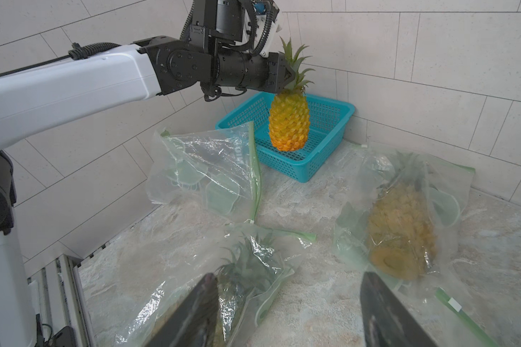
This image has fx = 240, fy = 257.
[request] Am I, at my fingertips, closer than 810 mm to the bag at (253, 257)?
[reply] Yes
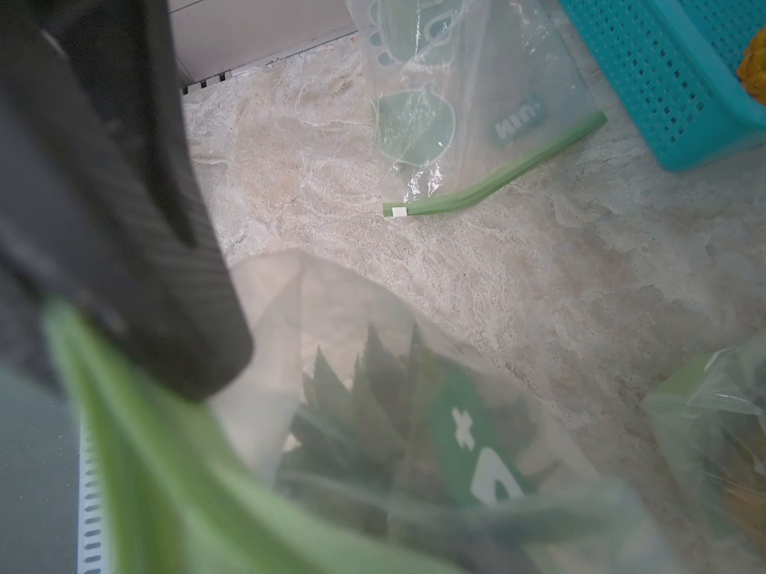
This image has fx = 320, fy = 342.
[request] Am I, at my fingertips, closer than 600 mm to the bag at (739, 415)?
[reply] Yes
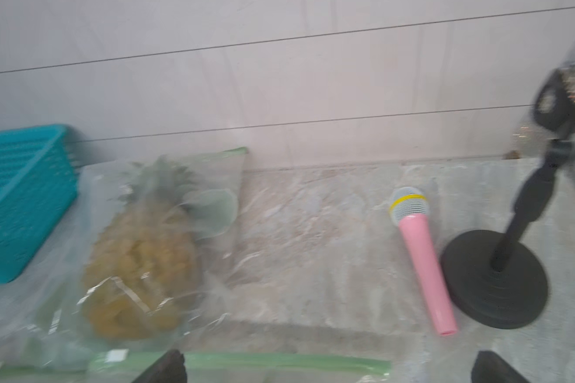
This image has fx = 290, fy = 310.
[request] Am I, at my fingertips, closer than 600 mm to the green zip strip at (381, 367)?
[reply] Yes
